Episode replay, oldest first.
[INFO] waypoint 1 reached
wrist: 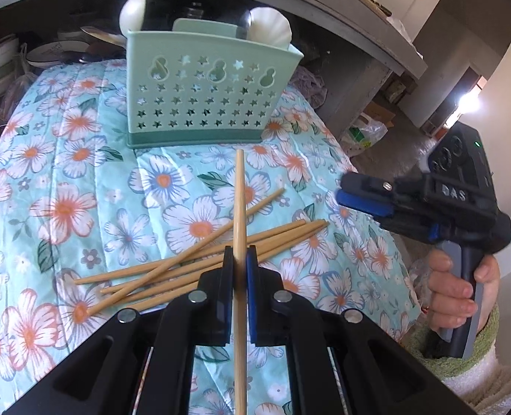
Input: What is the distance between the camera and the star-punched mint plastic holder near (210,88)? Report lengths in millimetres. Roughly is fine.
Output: 210 mm.
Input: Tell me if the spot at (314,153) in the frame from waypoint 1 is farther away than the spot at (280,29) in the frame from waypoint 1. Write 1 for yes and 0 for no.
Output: 1
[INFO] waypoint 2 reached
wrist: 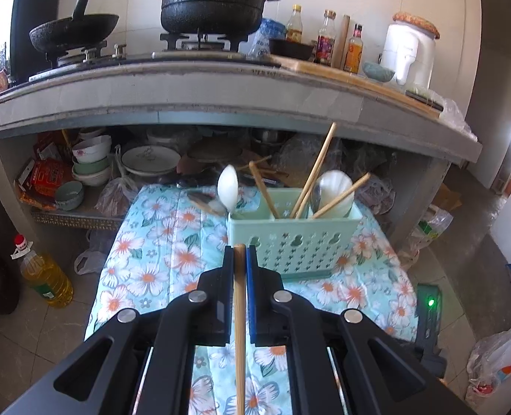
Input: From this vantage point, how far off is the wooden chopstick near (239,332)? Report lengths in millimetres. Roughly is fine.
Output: 115 mm.
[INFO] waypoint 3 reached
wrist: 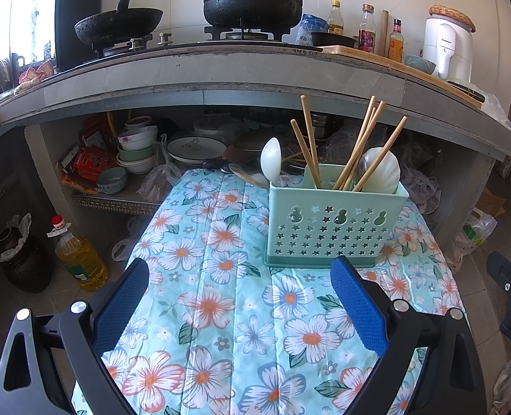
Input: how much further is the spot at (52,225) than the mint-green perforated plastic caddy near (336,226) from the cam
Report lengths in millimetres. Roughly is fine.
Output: 262 mm.
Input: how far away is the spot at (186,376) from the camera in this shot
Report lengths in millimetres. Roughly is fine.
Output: 187 mm.
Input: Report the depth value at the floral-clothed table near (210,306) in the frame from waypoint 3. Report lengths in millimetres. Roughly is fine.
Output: 267 mm.
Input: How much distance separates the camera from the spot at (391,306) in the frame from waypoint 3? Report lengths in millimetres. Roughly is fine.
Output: 67 mm.
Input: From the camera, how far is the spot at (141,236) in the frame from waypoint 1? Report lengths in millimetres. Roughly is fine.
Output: 183 mm.
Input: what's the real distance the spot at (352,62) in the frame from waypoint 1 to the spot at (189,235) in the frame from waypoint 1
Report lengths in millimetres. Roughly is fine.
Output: 696 mm.
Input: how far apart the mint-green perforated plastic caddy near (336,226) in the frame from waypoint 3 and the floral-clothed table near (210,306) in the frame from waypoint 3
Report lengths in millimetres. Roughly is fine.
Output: 190 mm.
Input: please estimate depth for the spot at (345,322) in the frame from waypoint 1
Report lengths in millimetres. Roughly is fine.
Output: 64 mm.
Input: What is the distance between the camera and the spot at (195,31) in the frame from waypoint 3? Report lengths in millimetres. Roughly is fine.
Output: 687 mm.
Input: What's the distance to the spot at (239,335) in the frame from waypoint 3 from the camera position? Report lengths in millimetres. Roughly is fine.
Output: 243 mm.
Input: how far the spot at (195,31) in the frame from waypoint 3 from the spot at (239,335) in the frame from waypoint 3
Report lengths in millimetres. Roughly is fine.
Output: 989 mm.
